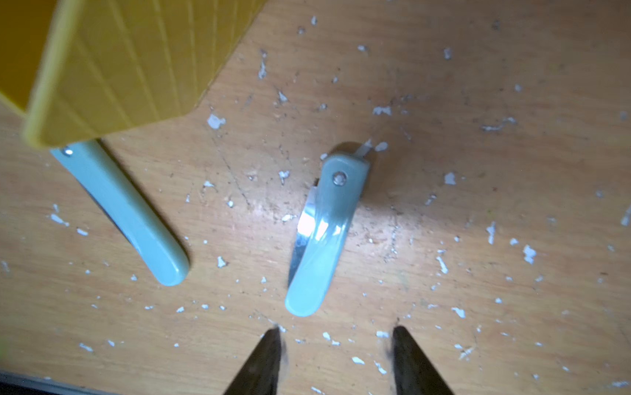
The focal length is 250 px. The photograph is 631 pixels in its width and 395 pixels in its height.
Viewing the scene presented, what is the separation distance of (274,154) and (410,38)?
77 millimetres

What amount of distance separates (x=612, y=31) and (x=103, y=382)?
384 millimetres

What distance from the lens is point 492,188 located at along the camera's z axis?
118 mm

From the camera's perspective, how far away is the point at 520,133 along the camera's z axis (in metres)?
0.11

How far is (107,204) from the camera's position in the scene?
0.14m

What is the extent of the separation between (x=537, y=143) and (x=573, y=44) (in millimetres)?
37

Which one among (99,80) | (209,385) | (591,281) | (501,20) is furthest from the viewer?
(209,385)

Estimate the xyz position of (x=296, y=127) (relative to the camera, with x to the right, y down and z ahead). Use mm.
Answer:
(-9, -32, 122)

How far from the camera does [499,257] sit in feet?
0.43

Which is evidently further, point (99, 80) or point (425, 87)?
point (425, 87)

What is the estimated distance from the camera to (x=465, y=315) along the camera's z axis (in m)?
0.15

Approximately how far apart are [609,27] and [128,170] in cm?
22.9

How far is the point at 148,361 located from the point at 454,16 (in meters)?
0.29

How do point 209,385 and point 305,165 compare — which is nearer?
point 305,165

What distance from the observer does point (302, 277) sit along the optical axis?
141 mm

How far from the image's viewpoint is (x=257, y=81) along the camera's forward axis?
117 mm

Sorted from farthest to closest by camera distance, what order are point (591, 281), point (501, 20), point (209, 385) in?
point (209, 385)
point (591, 281)
point (501, 20)

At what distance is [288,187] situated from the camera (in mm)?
133

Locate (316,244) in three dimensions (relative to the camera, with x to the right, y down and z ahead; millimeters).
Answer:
(1, 23, 132)

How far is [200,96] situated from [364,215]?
97mm

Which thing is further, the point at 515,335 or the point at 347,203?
the point at 515,335

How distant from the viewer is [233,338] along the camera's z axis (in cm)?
18.0

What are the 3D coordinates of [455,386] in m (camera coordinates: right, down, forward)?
(0.099, 0.124, 0.168)
